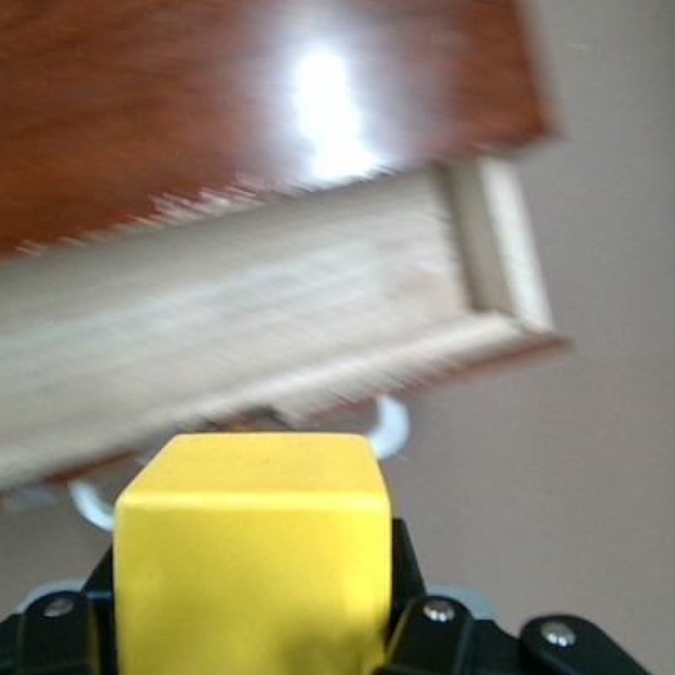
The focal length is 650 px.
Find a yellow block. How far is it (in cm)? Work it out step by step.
Pixel: (255, 536)
Endpoints: (115, 575), (389, 575)
Apparent size = 389 − 115 = 274 px
Physical size ≈ 5.0 cm
Depth = focal length × physical size ÷ apparent size = 650 × 5.0 ÷ 274 = 11.9 cm
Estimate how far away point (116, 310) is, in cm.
34.3
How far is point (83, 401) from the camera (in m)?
0.341
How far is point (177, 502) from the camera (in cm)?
11.8
